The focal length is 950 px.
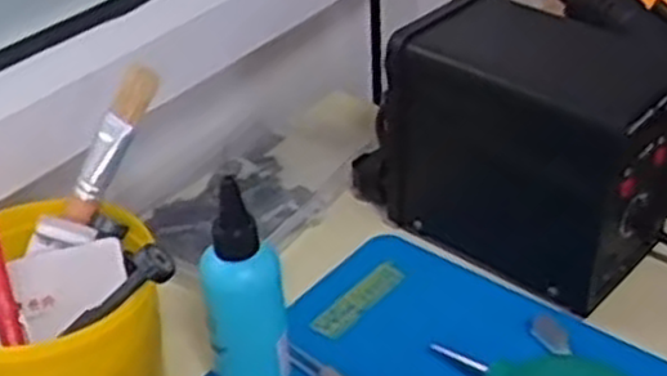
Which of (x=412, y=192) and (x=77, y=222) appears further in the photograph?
(x=412, y=192)

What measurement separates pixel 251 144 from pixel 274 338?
0.948ft

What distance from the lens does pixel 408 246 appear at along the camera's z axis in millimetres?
608

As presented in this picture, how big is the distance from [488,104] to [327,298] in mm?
151

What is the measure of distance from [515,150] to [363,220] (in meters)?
0.148

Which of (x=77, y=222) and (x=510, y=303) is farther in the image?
(x=510, y=303)

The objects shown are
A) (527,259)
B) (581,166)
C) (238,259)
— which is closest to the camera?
(238,259)

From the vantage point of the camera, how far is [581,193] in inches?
20.30

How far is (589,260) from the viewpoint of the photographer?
1.763 ft

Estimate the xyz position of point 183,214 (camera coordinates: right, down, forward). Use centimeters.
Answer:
(-9.7, 1.7, 62.7)

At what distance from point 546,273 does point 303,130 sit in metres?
0.237

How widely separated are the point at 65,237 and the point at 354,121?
27.9 cm

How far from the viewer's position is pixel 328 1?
79.1 cm

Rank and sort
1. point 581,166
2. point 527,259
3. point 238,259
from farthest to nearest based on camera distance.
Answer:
1. point 527,259
2. point 581,166
3. point 238,259

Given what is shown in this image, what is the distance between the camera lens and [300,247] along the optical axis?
65.0 cm

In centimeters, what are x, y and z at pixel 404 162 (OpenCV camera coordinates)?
(4.5, -1.6, 59.3)

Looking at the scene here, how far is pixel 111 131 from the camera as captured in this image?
1.604ft

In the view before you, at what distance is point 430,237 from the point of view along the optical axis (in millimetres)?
609

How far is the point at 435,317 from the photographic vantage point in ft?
1.812

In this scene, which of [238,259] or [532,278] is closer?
[238,259]

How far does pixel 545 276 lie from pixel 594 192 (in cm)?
6.7

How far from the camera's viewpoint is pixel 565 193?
522mm

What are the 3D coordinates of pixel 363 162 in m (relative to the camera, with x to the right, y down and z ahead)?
(0.021, -0.017, 0.647)
